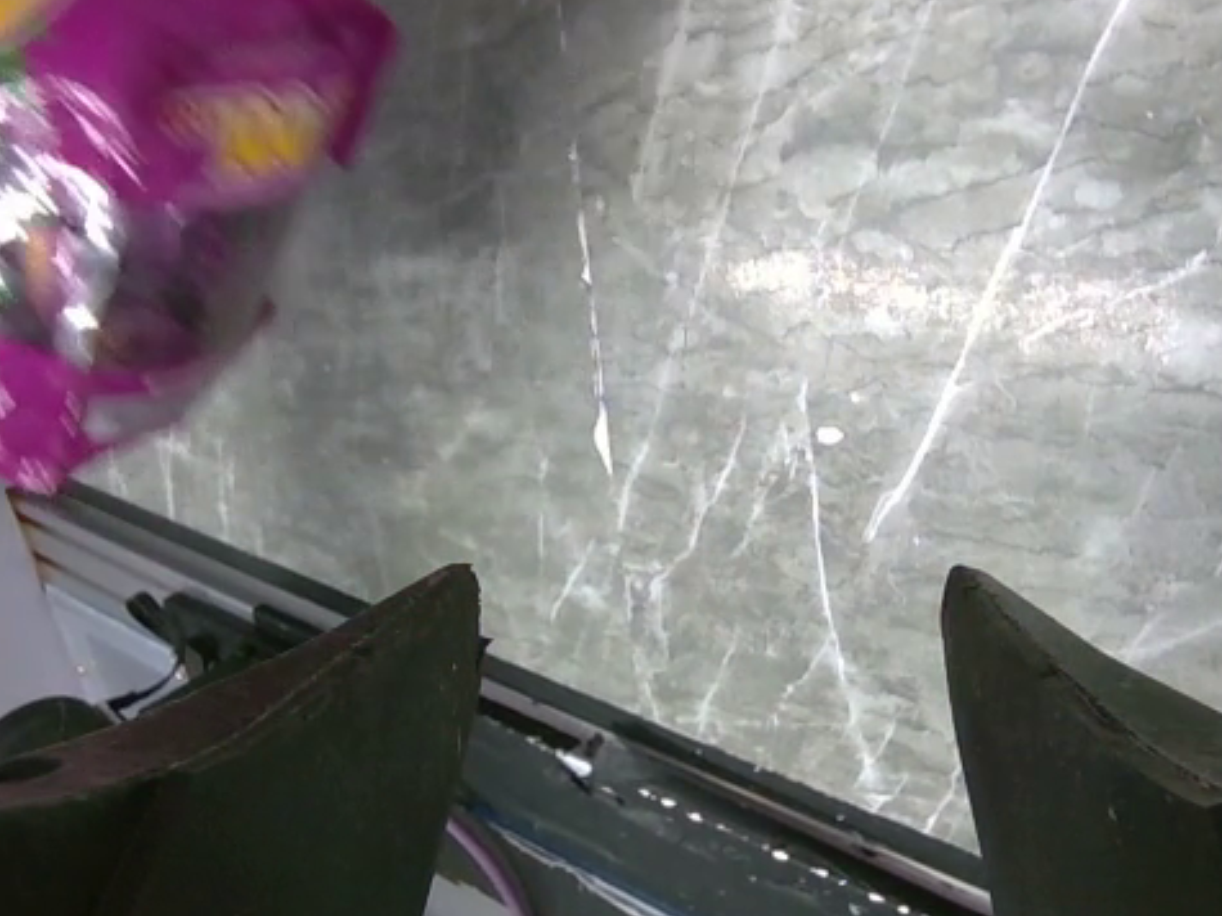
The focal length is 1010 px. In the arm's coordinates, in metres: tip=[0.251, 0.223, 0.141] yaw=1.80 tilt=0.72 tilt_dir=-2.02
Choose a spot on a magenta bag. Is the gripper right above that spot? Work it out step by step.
Magenta bag: at (140, 68)
Where the gripper would land: (1030, 354)
Gap right in the picture ≈ -0.146 m
Gap up in the picture ≈ 0.068 m
Picture right, in the arm's axes = (cos(yaw), sin(yaw)) = (cos(1.80), sin(1.80)) = (-0.227, 0.974)
Picture up, in the arm's axes = (-sin(yaw), cos(yaw)) = (-0.974, -0.227)
Move = gap right × picture right + gap up × picture up = -0.146 × (-0.227, 0.974) + 0.068 × (-0.974, -0.227) = (-0.033, -0.158) m
Goal = tip + move = (0.251, 0.223) + (-0.033, -0.158) = (0.218, 0.065) m
Distance to move = √((-0.033)² + (-0.158)²) = 0.161 m
Lined up (within 0.02 m)? 0.161 ≥ 0.02, so no
